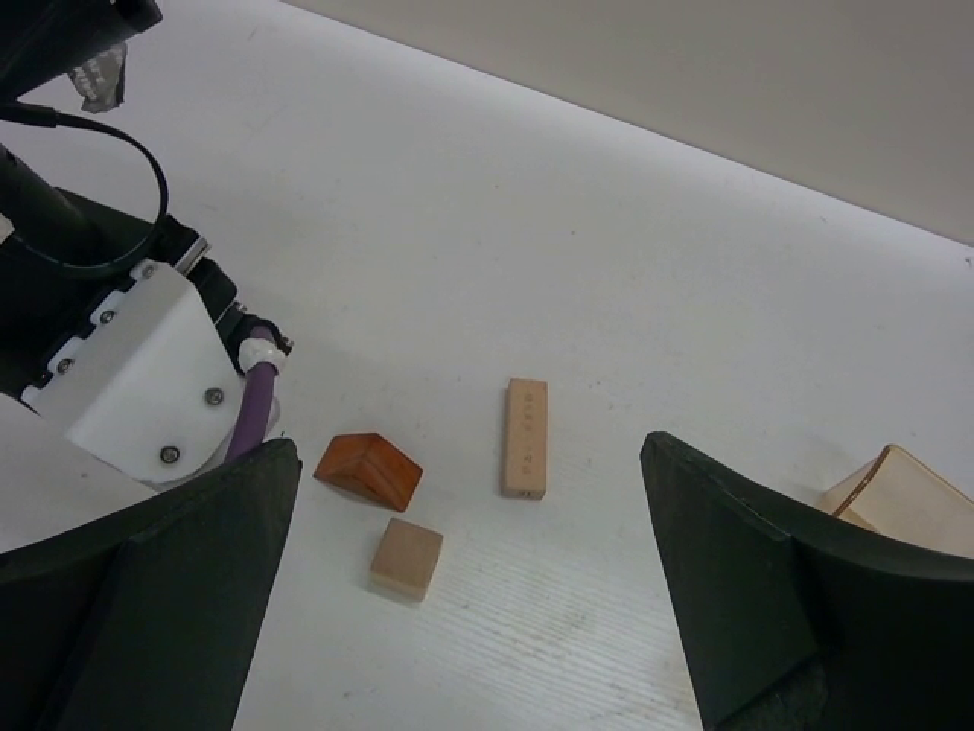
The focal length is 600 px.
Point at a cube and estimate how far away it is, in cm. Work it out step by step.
Location: (407, 558)
Opposite edges: (375, 549), (432, 570)
Apparent size = √((432 − 375)² + (570 − 549)²) = 61 px
Real size ≈ 3.1 cm
Distance = focal length × real size / apparent size = 600 × 3.1 / 61 = 30.5 cm
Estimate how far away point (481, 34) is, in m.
0.553
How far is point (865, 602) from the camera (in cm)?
6.1
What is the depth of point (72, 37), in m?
0.149
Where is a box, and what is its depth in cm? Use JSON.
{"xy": [898, 495], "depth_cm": 33.7}
